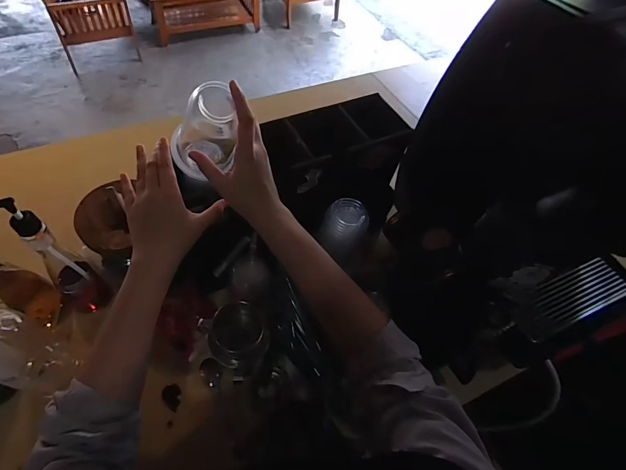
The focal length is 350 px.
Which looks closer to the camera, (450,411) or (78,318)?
(450,411)

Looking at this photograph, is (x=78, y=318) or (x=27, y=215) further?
(x=78, y=318)

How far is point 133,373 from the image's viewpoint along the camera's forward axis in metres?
0.375

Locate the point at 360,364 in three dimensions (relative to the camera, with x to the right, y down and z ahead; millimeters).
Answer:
(51, 146, 407)

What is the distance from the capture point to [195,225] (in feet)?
1.378

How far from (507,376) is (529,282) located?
1.045 ft

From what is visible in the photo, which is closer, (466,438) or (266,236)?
(466,438)

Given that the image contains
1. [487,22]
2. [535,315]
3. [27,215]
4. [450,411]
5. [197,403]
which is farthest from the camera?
[535,315]

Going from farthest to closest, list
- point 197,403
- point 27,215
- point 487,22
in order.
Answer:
point 197,403, point 487,22, point 27,215

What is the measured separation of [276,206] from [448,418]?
280mm

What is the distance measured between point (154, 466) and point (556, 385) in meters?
0.692

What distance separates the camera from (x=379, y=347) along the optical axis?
1.321 ft

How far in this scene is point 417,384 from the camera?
369mm

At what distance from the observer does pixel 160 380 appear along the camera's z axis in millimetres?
549

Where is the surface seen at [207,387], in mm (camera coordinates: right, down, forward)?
(-175, 250, 560)

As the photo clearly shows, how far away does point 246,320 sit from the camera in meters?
0.528

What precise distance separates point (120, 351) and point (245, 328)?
19.3 cm

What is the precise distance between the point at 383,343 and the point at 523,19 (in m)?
0.410

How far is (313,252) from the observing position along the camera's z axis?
43.0 centimetres

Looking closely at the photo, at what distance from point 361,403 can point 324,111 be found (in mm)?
441

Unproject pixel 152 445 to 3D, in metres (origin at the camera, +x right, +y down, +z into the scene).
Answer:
(-0.247, 0.321, 0.510)

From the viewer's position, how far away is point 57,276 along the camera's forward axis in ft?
1.757

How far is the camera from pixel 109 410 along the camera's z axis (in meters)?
0.359
